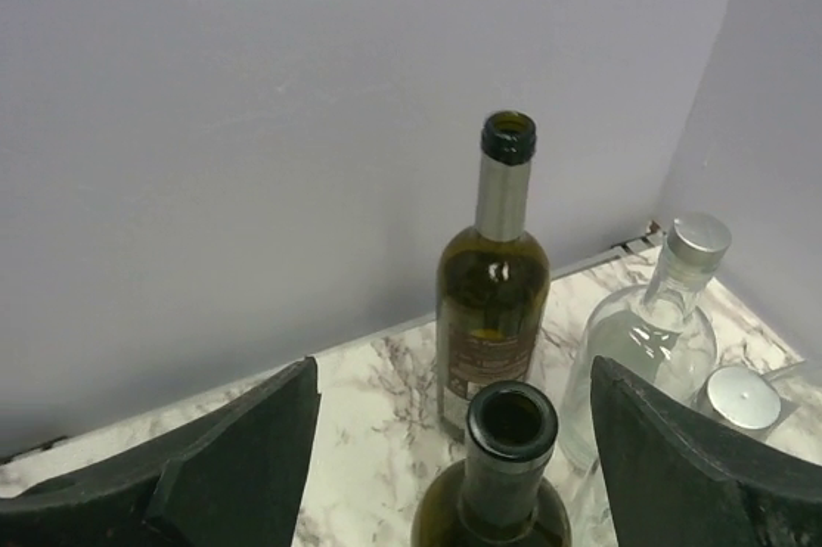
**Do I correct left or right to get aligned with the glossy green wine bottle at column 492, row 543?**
right

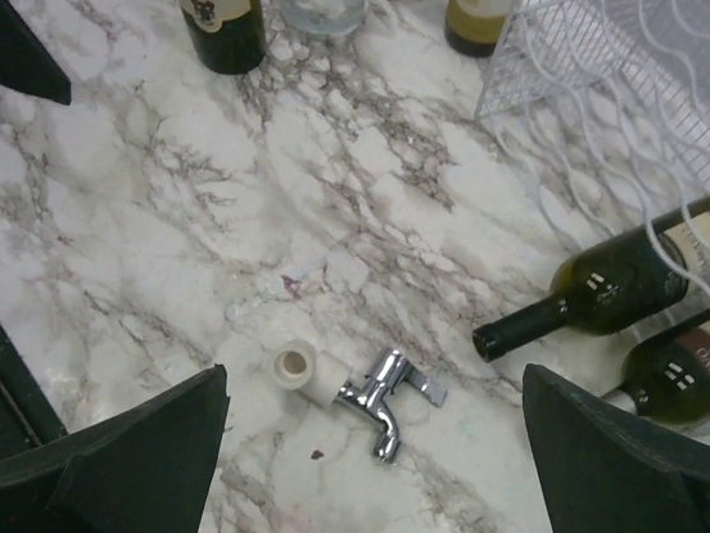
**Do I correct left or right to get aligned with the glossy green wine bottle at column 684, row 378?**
right

